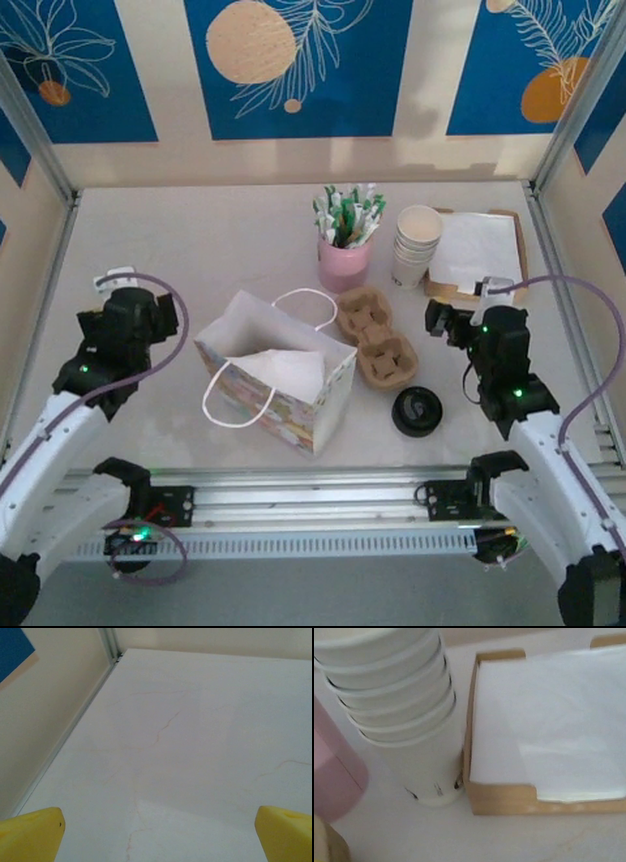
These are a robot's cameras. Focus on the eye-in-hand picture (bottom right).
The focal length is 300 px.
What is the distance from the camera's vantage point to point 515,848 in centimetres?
26.2

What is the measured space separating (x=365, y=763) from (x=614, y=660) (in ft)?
1.050

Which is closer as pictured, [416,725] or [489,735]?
[416,725]

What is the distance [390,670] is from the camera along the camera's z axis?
17.7 cm

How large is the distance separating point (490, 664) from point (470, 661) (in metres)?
0.111

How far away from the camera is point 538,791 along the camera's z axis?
25.6 cm

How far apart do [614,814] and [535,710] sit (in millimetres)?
128

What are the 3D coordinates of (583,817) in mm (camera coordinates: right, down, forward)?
(104, 67, 270)

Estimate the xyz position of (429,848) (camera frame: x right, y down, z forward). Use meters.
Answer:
(-0.039, 0.097, 0.277)

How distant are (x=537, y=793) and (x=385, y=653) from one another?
0.164 metres

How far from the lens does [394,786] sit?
1.102 feet

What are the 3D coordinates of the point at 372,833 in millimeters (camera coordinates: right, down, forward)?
(-99, 90, 299)

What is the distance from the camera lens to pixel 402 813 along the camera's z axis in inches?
12.19

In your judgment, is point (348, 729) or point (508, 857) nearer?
point (508, 857)

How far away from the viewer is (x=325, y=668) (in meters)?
0.177

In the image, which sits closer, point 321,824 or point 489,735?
point 321,824

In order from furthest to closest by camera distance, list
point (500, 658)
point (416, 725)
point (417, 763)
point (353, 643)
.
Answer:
1. point (500, 658)
2. point (417, 763)
3. point (416, 725)
4. point (353, 643)

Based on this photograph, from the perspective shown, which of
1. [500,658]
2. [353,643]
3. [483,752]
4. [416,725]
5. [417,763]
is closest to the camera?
[353,643]

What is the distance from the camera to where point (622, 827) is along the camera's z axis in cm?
25.7

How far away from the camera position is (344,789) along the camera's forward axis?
1.023 ft

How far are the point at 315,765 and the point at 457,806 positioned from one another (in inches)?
5.46

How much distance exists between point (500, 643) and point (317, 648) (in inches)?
15.28

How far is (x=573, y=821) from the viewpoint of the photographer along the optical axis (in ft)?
0.883
